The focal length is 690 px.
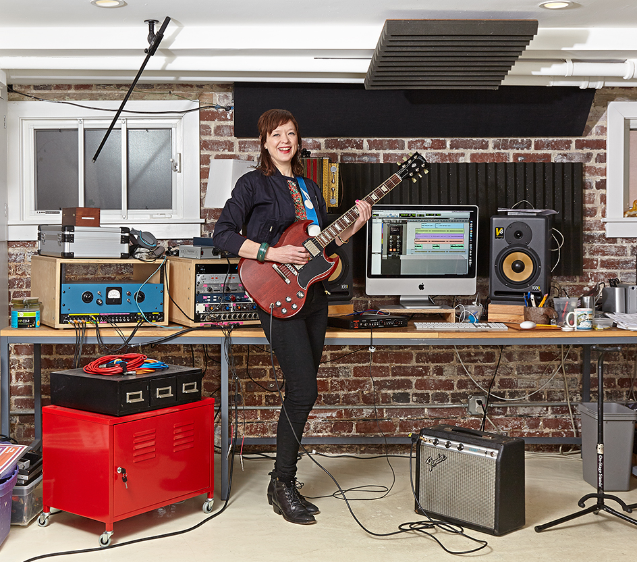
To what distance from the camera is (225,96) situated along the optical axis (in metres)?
3.88

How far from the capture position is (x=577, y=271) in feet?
13.1

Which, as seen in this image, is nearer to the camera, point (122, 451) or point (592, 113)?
point (122, 451)

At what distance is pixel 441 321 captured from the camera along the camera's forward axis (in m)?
3.82

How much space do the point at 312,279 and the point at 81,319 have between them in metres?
1.15

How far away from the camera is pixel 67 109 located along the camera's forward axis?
3853 millimetres

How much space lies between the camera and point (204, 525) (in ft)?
9.54

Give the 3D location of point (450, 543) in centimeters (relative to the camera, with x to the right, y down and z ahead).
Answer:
(53, 104, 275)

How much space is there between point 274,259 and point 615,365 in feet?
7.77

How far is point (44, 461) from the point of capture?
2.90 m

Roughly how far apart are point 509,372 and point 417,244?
102cm

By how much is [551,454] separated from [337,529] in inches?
67.6

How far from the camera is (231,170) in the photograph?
339 centimetres

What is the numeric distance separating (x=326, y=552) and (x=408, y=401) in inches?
60.2

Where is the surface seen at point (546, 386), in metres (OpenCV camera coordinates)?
(1.35, 0.62, 4.08)

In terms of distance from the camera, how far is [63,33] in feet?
11.4

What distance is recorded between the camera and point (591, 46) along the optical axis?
3.51 metres

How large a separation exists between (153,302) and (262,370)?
0.92 metres

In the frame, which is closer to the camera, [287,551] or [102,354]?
[287,551]

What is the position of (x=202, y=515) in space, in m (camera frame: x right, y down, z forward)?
(-0.51, 1.03, 3.03)

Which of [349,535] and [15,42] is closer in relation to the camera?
[349,535]
